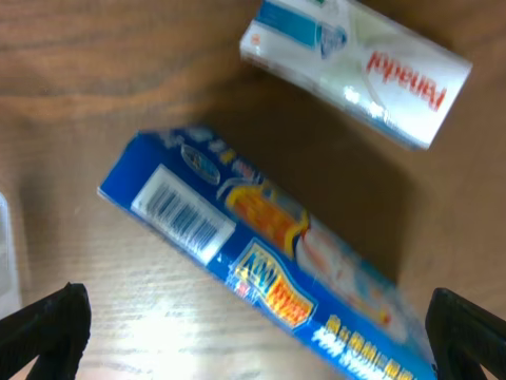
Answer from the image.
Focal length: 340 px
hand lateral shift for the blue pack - 3 centimeters left
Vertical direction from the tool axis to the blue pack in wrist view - up
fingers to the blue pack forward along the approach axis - 4 centimeters
